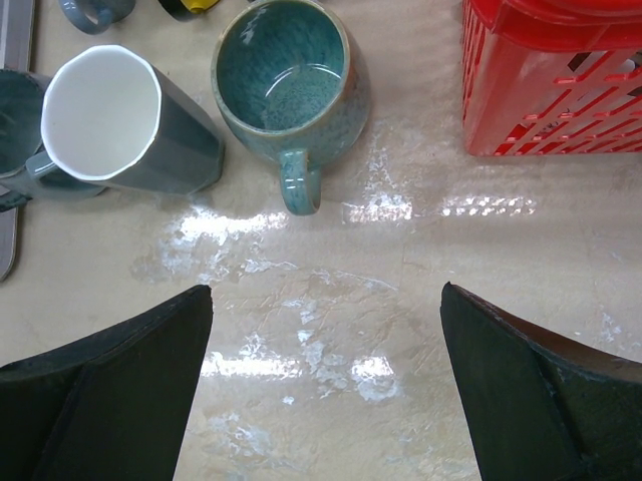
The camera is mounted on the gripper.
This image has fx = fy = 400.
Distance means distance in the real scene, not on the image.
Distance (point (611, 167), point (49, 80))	42 centimeters
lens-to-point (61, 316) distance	36 centimeters
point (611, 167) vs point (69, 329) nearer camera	Point (611, 167)
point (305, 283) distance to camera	32 centimeters
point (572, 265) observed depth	29 centimeters
